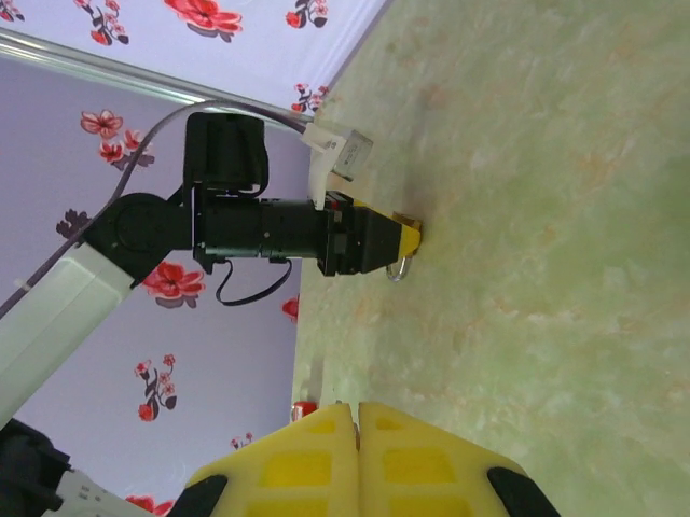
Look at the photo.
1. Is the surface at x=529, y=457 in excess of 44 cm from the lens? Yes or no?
No
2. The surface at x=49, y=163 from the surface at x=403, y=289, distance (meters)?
About 0.68 m
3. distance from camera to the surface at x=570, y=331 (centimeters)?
About 26 cm
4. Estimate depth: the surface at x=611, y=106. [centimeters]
About 25 cm
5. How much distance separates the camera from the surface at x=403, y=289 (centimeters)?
About 44 cm
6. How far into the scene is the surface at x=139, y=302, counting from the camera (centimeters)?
About 75 cm
